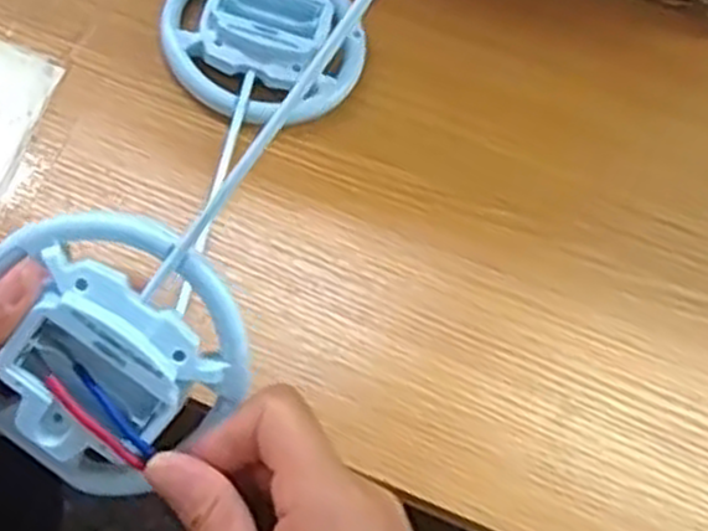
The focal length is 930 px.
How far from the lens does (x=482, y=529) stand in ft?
1.402

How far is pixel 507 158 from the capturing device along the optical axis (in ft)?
1.698

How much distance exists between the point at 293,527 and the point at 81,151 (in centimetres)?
22.2

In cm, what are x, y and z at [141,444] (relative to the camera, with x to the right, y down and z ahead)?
(-7.3, 6.2, 32.3)

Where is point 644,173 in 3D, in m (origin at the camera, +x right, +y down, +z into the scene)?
(0.141, -0.051, 0.534)

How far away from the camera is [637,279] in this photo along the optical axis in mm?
498

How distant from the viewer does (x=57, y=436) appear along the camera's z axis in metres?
0.321

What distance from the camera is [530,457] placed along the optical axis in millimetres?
442

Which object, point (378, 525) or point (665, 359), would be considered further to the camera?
point (665, 359)

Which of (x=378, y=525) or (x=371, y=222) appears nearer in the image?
(x=378, y=525)

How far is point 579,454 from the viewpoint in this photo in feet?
1.474

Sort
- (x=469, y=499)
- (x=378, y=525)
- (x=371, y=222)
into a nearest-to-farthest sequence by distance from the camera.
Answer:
1. (x=378, y=525)
2. (x=469, y=499)
3. (x=371, y=222)

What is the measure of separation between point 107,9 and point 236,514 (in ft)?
0.940

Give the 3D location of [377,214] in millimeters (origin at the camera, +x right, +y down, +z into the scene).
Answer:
(9, -26, 479)

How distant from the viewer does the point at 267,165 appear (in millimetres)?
468

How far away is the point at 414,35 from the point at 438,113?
0.162 feet

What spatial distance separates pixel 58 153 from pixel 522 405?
0.775 ft

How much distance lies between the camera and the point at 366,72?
0.509 m

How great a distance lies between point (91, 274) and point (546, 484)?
221 millimetres

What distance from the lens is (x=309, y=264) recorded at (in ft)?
1.486

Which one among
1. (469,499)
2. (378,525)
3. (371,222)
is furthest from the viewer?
(371,222)

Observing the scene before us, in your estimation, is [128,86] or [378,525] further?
[128,86]

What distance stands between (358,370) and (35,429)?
0.534 feet
